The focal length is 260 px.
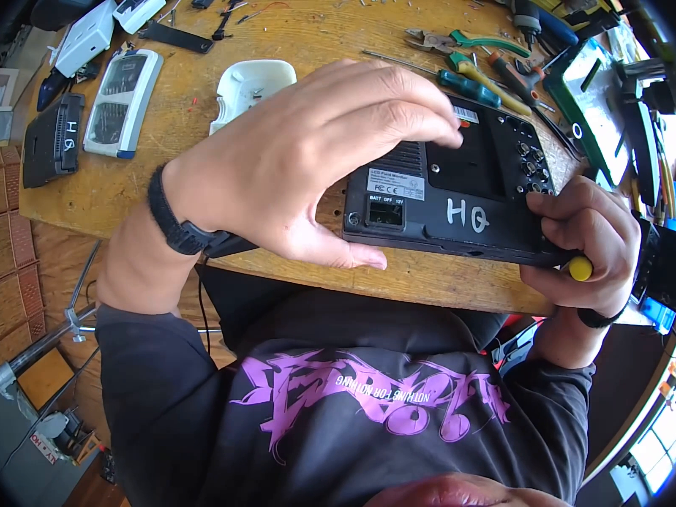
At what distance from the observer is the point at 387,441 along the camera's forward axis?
0.194m

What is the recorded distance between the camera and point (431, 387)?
0.271 metres

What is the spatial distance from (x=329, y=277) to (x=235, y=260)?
0.103m

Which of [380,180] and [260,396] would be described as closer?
[380,180]

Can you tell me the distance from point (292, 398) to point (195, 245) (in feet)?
0.607

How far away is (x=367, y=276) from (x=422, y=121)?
176 millimetres

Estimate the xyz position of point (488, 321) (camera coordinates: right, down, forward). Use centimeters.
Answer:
(29.5, 13.2, 43.4)

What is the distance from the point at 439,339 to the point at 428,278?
0.471 ft

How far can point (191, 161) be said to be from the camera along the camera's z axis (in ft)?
0.467

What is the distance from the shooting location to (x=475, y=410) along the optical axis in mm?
226

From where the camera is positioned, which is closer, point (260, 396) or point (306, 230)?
point (306, 230)

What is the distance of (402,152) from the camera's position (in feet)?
0.541

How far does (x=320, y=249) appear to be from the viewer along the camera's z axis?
6.64 inches

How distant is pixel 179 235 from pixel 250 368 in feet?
0.597

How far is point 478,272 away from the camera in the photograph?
0.851 feet

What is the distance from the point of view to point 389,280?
0.266 m

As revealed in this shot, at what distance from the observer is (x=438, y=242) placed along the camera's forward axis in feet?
0.509

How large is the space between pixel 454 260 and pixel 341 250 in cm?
15.0

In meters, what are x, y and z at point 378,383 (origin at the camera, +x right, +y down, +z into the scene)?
(0.046, 0.147, 0.266)

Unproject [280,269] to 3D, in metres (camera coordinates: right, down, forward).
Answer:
(-0.060, 0.017, 0.266)
